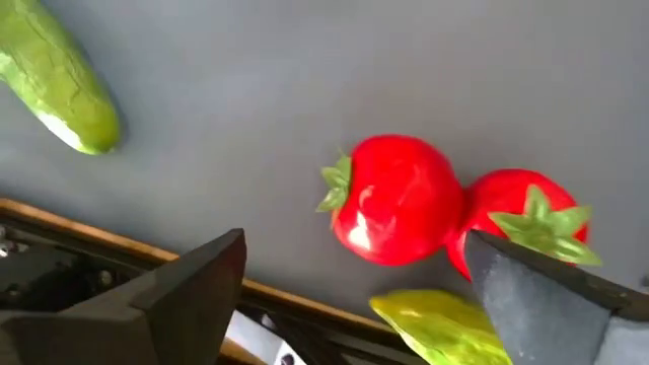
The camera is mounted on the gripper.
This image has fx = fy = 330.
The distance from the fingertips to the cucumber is 181mm.
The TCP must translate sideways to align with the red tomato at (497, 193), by 73mm to the right.
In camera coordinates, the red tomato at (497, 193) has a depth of 161mm.
